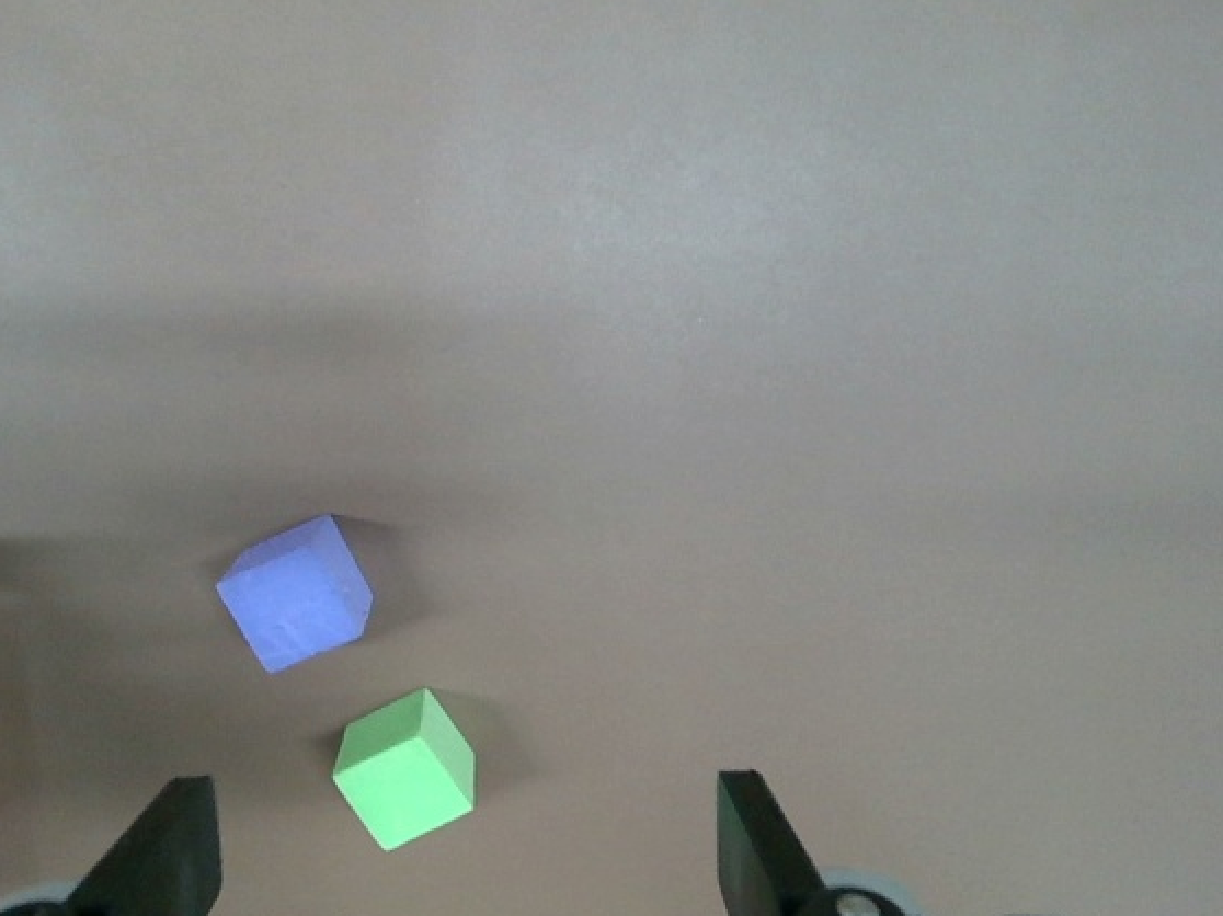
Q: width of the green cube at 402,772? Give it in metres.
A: 0.079 metres
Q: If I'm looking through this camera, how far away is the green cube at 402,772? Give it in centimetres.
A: 48.6 centimetres
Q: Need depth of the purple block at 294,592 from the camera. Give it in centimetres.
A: 45.8 centimetres
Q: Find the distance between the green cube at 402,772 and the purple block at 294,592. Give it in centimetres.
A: 12.3 centimetres
